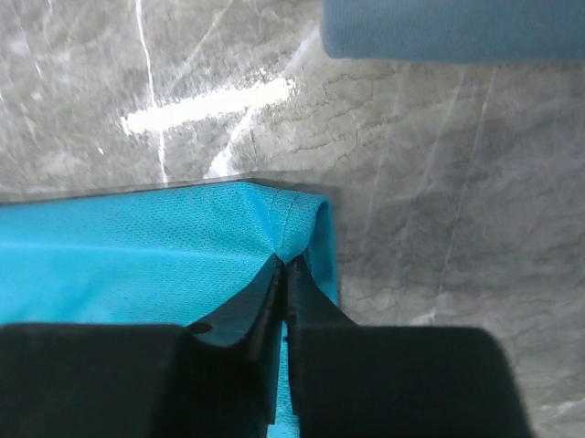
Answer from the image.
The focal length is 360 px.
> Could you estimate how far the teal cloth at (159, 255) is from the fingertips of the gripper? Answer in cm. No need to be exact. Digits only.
6
